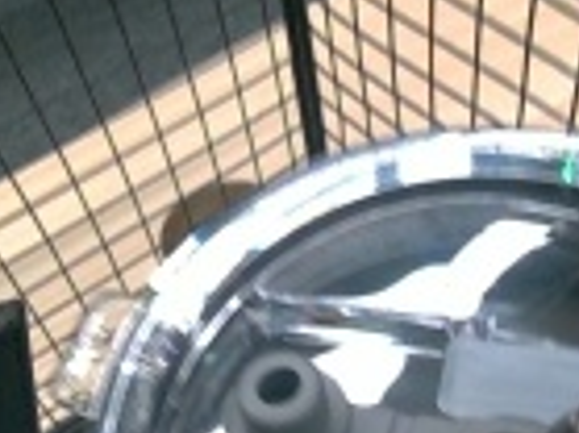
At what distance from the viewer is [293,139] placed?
1.211ft

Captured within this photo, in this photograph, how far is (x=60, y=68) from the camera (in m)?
1.45

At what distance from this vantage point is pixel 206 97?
397 mm

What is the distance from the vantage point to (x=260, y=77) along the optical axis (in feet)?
1.30

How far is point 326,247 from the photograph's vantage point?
0.10 metres

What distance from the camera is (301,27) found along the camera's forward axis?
0.818 ft

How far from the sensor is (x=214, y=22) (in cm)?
146.0
